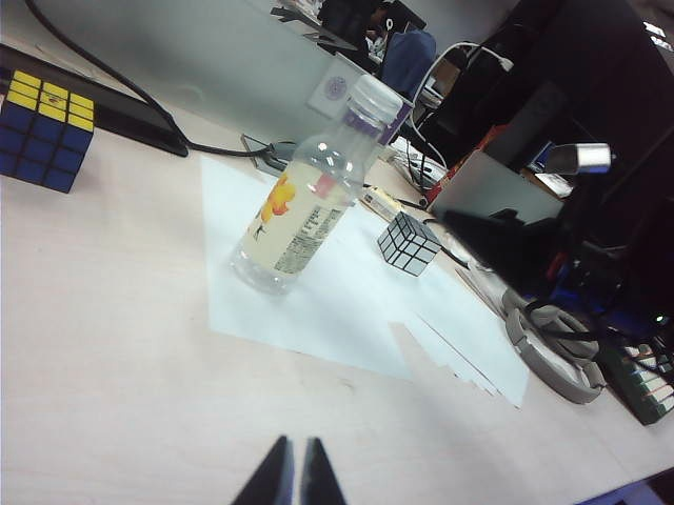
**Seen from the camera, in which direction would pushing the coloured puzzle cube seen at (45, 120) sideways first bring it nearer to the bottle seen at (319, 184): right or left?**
right

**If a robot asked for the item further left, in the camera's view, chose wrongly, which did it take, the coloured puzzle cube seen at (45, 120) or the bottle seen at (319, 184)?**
the bottle

